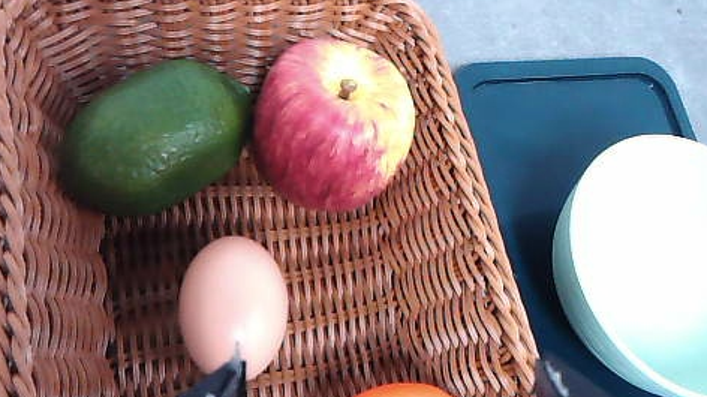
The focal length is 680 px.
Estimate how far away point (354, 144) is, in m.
0.280
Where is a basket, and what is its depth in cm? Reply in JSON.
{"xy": [402, 289], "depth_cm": 33.0}
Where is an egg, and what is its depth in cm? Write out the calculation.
Position in the image: (232, 298)
Edge pixels: (178, 307), (286, 307)
Span in the image = 286 - 178 = 108 px
Actual span ≈ 4.2 cm
Distance from the camera = focal length · actual span / span in the image = 680 · 4.2 / 108 = 26.4 cm
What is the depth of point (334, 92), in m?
0.282
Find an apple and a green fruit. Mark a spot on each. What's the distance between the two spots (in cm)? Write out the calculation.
Apple: at (336, 104), depth ≈ 27.9 cm
Green fruit: at (162, 134), depth ≈ 26.9 cm
Difference across the image ≈ 6.9 cm
Depth difference = 27.9 - 26.9 = 1.0 cm
Total distance = √(difference across the image² + depth difference²) = √(6.9² + 1.0²) = 7.0 cm
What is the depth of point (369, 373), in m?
0.316
